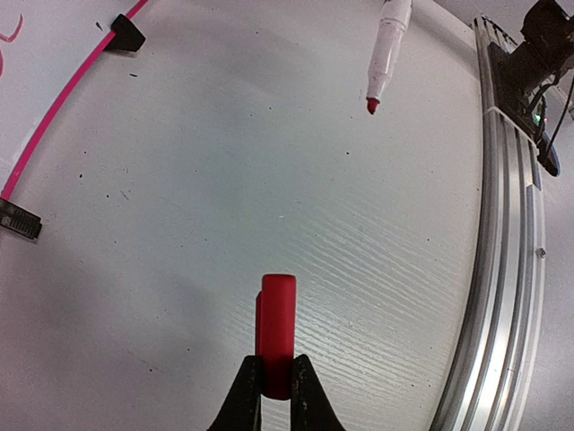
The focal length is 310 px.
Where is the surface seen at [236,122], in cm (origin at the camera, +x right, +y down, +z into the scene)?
(-3.0, -6.0, 20.4)

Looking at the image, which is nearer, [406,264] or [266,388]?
[266,388]

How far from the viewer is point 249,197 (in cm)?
18.6

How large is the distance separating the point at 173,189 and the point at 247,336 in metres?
0.095

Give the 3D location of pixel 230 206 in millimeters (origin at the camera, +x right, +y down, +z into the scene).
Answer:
(-29, -2, 180)

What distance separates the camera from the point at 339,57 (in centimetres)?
26.1

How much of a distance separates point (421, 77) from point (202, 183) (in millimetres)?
263

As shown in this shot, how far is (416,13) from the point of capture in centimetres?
36.3

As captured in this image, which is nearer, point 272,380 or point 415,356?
point 272,380

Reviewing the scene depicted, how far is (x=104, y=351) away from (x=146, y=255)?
0.059 metres

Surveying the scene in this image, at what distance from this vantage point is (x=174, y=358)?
0.141 meters

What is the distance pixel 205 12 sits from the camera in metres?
0.243

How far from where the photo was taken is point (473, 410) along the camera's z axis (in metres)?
0.157

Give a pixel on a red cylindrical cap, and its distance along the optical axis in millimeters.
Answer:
(279,324), 89 millimeters

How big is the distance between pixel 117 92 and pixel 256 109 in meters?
0.105

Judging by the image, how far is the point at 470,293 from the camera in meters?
0.203

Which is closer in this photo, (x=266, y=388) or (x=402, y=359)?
(x=266, y=388)

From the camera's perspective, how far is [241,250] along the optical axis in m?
0.172
